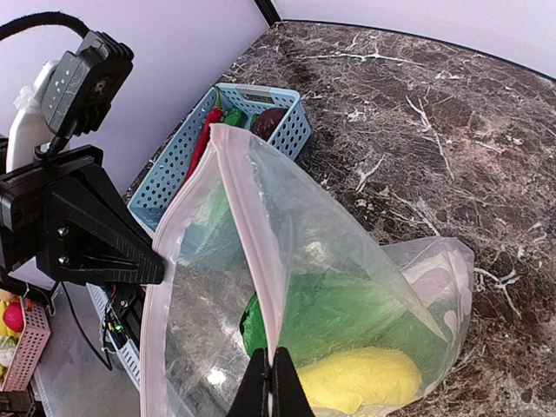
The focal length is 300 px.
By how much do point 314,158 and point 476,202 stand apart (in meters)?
0.250

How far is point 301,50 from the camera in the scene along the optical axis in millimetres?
601

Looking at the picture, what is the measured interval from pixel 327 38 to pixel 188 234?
605mm

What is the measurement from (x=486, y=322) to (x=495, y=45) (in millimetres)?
470

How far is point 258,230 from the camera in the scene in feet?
0.343

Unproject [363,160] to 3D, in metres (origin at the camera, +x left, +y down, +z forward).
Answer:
(-0.137, -0.071, 0.418)

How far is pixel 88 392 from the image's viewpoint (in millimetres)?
449

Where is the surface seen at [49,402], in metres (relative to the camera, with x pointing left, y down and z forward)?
(0.544, 0.478, 0.486)

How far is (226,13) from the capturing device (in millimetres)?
664

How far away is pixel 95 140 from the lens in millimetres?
585

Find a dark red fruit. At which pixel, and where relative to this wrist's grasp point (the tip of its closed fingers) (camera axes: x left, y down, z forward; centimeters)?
[270, 122], offset (0.0, -18.3, 34.1)

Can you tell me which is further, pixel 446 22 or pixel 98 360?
pixel 98 360

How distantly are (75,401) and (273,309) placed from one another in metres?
0.677

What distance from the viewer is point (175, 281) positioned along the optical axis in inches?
6.55

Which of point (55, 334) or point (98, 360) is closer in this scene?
point (98, 360)

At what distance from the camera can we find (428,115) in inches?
15.68

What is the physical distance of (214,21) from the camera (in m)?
0.654

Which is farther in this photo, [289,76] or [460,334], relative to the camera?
[289,76]
